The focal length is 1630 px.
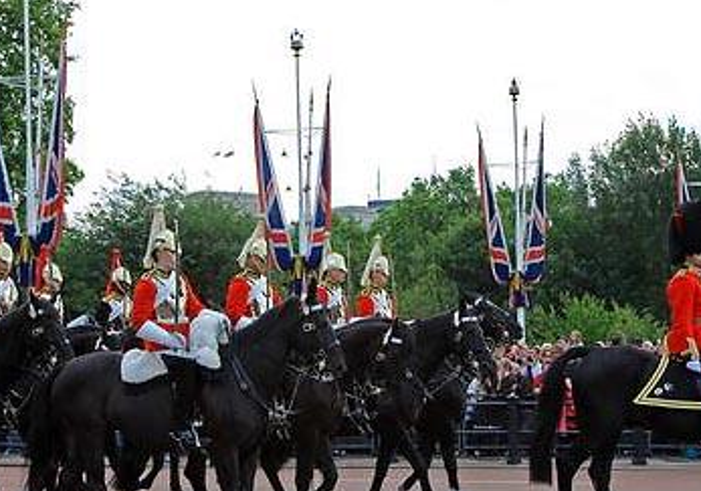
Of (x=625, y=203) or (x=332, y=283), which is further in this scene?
(x=625, y=203)

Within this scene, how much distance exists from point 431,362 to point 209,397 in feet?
11.7

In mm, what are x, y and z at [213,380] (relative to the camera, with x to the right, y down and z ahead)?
(-962, 946, 11341)

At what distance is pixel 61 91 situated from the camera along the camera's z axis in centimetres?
2273

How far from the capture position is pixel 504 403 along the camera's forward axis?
22649 millimetres

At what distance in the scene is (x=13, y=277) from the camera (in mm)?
20196

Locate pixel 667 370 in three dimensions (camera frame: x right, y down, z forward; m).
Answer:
(2.41, 0.96, 12.50)

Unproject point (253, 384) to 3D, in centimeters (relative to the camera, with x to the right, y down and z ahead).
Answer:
(-68, 97, 1134)

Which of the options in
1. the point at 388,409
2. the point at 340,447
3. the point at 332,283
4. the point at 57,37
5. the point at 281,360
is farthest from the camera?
the point at 57,37

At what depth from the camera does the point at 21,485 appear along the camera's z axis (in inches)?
753

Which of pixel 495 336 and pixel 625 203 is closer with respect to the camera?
pixel 495 336

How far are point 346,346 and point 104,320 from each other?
4625mm

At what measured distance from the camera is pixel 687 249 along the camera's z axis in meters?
12.6

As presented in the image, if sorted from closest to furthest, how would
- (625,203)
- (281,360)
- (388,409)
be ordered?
(281,360) → (388,409) → (625,203)

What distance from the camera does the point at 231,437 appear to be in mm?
11163

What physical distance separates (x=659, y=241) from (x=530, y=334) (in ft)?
35.7

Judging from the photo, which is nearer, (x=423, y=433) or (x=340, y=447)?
(x=423, y=433)

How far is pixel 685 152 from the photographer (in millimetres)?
55632

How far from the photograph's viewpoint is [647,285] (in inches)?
2123

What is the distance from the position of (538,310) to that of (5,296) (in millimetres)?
33701

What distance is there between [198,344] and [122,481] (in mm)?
1574

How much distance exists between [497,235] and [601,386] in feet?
49.7

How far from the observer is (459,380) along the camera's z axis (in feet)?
48.0
